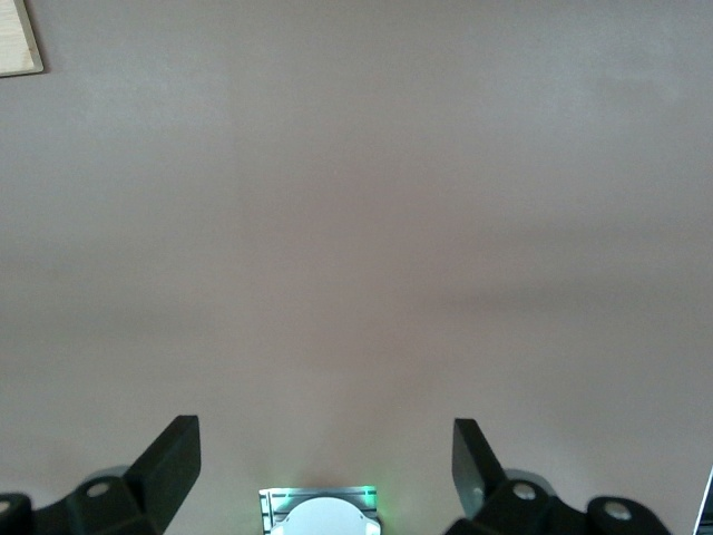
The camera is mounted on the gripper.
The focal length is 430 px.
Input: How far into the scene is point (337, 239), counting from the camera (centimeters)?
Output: About 59.5 cm
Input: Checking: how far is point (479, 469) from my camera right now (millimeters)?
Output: About 115 mm
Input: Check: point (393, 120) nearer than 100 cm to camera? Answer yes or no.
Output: Yes
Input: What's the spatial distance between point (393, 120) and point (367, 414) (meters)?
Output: About 0.440 m
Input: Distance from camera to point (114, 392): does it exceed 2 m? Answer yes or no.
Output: No
